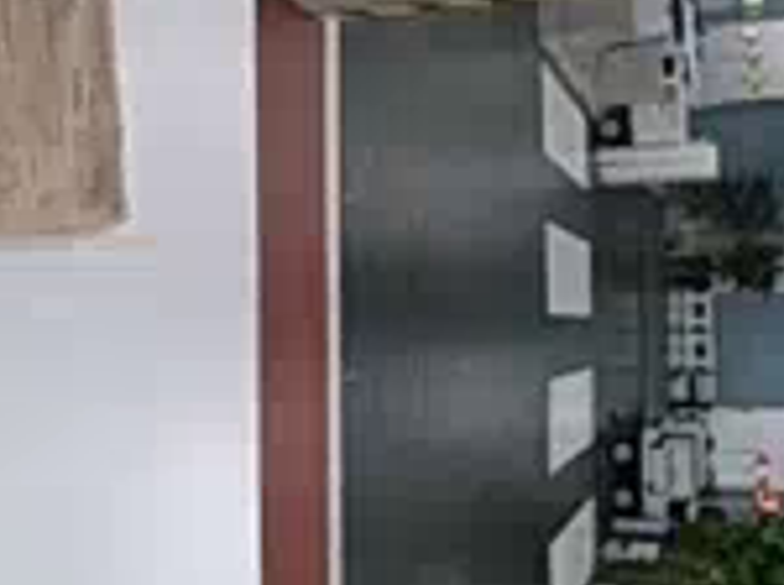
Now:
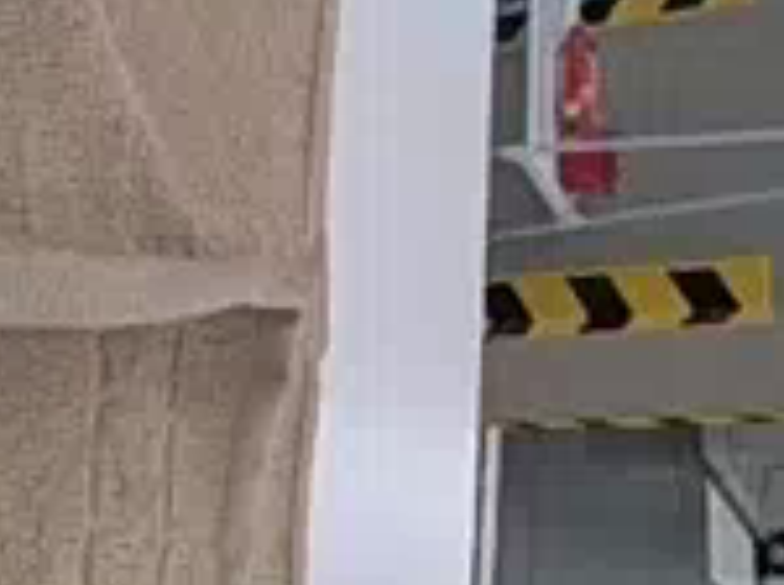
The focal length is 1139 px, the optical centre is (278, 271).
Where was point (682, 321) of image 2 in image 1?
out of view
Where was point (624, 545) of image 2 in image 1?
[462, 126]
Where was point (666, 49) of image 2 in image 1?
out of view
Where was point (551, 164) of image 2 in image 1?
out of view
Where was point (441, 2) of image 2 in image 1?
out of view
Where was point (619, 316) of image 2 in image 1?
out of view
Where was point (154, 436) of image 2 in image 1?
out of view
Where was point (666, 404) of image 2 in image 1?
out of view
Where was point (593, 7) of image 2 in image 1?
out of view
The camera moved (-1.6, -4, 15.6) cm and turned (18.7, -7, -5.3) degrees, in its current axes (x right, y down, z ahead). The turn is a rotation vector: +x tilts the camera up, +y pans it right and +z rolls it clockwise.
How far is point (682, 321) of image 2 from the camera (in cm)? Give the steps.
Same point in image 1: out of view, so can't triangulate
Depth by eye: about 207.0 cm
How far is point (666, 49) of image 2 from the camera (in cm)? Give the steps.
Same point in image 1: out of view, so can't triangulate
Depth by eye: about 224.3 cm
